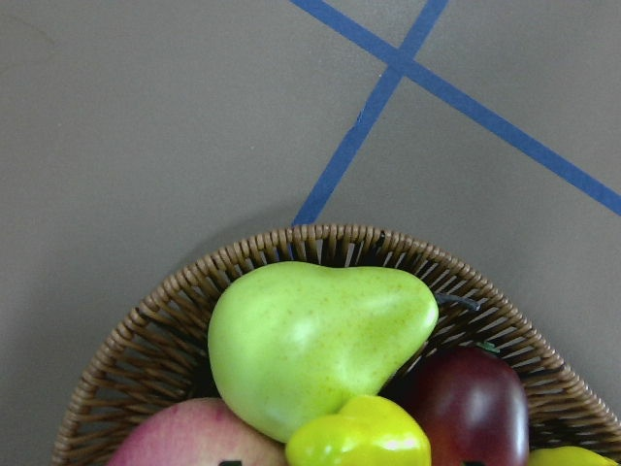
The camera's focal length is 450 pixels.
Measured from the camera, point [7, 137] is 0.223 m away.
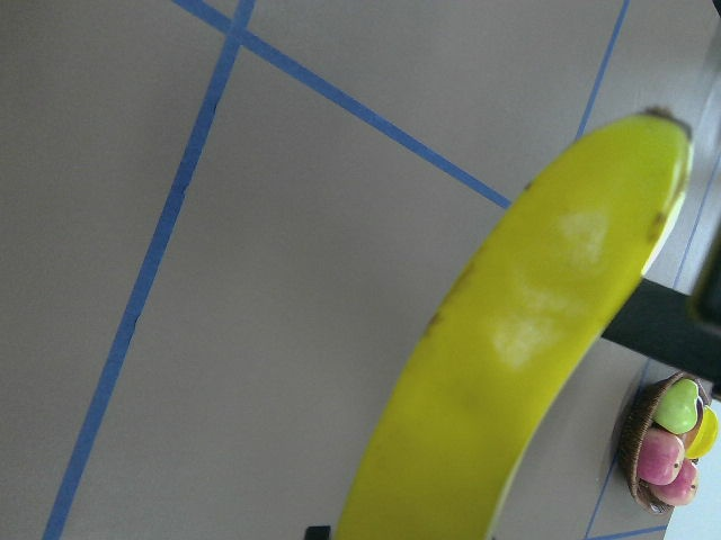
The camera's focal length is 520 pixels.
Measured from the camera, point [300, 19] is 0.346 m away.
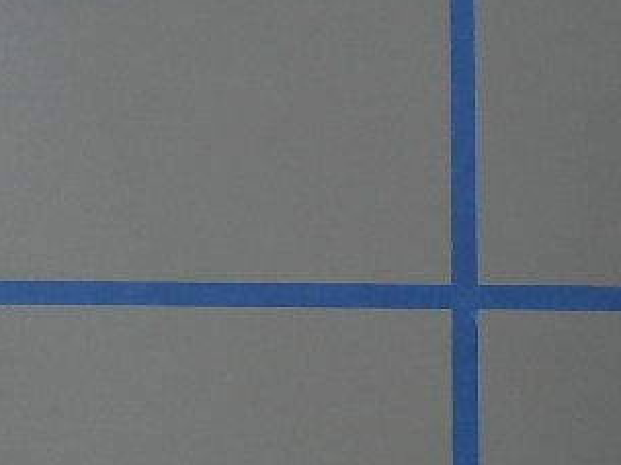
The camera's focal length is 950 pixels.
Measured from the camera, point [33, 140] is 0.395 m away.
